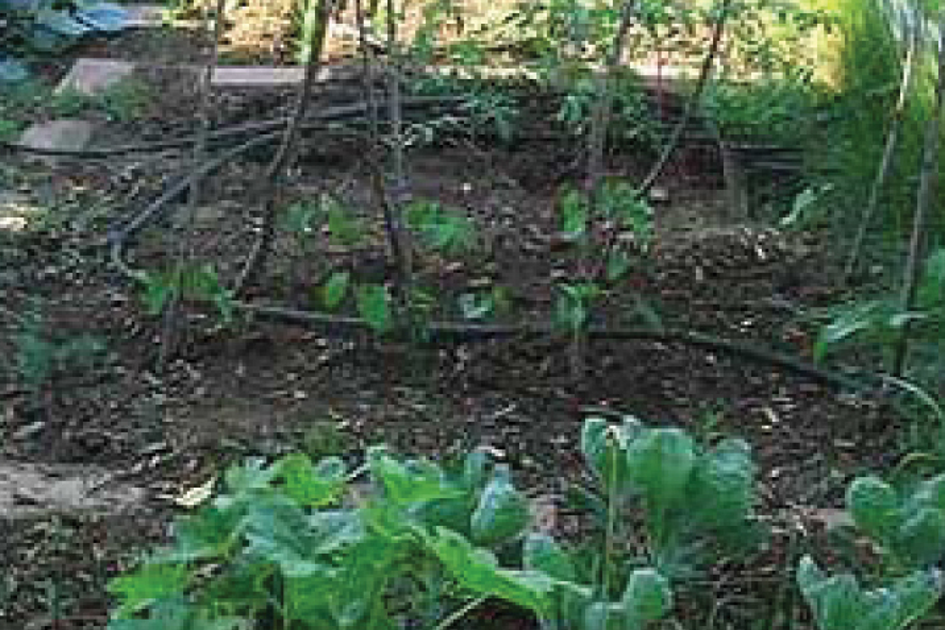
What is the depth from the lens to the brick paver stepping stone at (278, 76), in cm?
639.5
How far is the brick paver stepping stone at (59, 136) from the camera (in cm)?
571.5
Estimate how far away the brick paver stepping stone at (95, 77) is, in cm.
637.1
